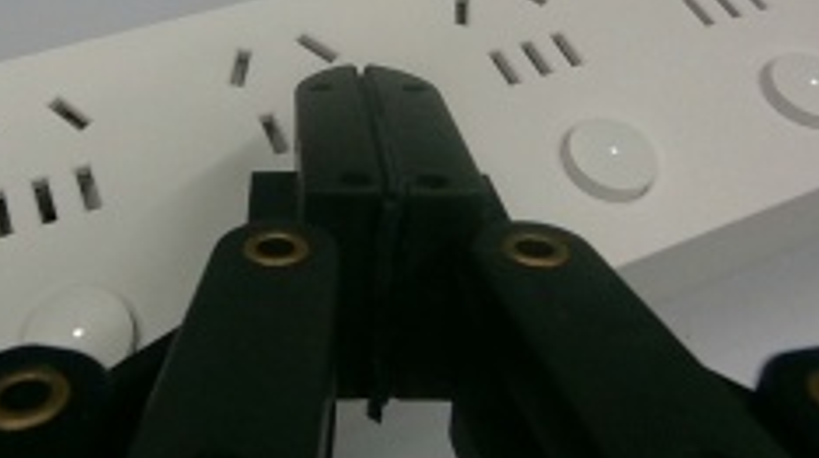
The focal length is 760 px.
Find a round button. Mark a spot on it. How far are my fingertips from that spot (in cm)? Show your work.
Where the fingertips would meet: at (373, 211), depth ≈ 11.2 cm
Round button: at (607, 148), depth ≈ 12.1 cm
Forward = object depth - fingertip depth = 12.1 - 11.2 = 0.9 cm
Right of the fingertips ≈ 3.8 cm
Down from the fingertips ≈ -1.0 cm
Straight-line distance = √(forward² + right² + down²) = √(0.9² + 3.8² + (-1.0)²) = 4.0 cm
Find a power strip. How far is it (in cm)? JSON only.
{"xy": [715, 75], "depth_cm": 13.3}
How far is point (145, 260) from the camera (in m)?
0.106
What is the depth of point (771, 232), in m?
0.133
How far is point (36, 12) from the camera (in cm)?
17.3
